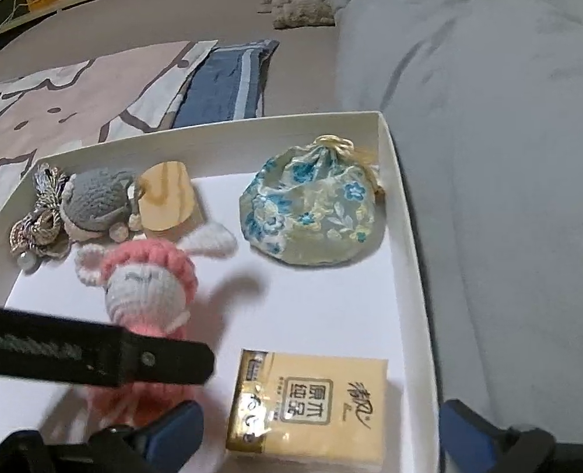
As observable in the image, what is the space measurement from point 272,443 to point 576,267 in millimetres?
145

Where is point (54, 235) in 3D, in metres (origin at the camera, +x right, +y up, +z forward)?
(-0.194, 0.007, 0.318)

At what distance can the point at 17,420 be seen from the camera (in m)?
0.221

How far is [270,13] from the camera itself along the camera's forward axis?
0.740 metres

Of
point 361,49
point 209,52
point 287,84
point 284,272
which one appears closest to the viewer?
point 284,272

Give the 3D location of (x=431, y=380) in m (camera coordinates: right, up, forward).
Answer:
(0.057, -0.058, 0.163)

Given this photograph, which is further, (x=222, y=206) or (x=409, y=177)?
(x=222, y=206)

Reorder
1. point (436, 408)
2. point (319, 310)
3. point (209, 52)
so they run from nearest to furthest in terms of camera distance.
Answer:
point (436, 408) → point (319, 310) → point (209, 52)

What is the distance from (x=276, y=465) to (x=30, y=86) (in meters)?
0.708

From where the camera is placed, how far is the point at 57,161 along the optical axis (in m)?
0.355

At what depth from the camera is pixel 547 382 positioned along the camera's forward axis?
11.9cm

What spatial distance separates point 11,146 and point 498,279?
573 mm

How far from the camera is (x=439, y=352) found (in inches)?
7.08

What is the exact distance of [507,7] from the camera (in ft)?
0.945

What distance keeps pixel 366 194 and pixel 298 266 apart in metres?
0.065

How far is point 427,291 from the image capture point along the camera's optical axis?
0.687ft

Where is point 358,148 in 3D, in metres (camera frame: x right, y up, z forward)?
(0.051, 0.070, 0.336)

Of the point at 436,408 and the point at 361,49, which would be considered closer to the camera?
the point at 436,408

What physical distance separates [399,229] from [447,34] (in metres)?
0.200

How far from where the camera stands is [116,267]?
0.218 meters

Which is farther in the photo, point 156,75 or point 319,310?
point 156,75

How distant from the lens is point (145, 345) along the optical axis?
5.55 inches

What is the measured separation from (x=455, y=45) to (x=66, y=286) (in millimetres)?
347
